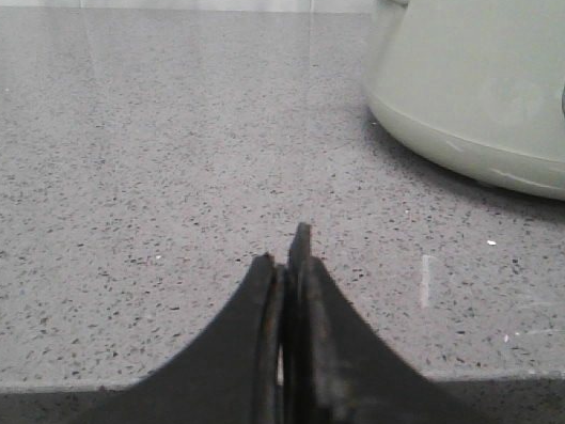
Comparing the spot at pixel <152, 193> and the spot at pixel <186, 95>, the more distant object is the spot at pixel <186, 95>.
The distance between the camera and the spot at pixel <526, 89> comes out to 9.5in.
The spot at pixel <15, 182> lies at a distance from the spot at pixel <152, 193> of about 3.2in.
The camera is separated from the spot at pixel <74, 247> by 9.9in.
